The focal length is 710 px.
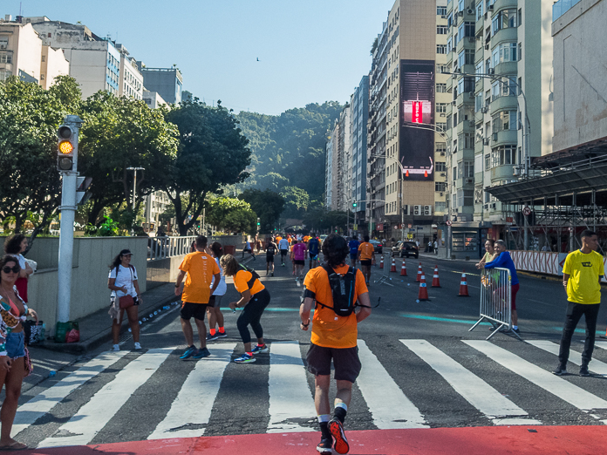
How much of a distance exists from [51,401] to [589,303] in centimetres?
651

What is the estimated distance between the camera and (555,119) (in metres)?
44.2

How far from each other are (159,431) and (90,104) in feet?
111

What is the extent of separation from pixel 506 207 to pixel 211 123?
23.5 meters

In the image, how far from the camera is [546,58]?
162 feet

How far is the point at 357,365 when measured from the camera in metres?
6.13

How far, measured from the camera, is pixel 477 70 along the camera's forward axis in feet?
198

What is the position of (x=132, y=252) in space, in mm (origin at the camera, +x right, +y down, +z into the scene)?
(-4693, 662, 20274)

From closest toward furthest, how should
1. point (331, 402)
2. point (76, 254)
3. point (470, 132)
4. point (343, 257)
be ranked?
point (343, 257) < point (331, 402) < point (76, 254) < point (470, 132)

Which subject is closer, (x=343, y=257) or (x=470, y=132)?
(x=343, y=257)

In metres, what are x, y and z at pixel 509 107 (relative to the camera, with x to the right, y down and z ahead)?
(15.27, -8.87, 50.63)

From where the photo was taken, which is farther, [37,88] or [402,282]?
[37,88]

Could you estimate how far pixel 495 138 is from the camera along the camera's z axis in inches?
2081

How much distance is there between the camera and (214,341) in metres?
12.5

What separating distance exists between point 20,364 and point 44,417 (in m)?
1.24

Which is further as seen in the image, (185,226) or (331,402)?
(185,226)

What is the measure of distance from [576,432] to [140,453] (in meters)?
3.93

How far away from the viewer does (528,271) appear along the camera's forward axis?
129 feet

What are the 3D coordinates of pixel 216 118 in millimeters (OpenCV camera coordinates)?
(-6301, -8066, 52229)

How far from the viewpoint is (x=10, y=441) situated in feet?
21.7

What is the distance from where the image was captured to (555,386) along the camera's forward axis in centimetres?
846

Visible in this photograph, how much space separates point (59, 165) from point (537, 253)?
30.9m

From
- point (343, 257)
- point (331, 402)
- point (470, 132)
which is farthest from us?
point (470, 132)
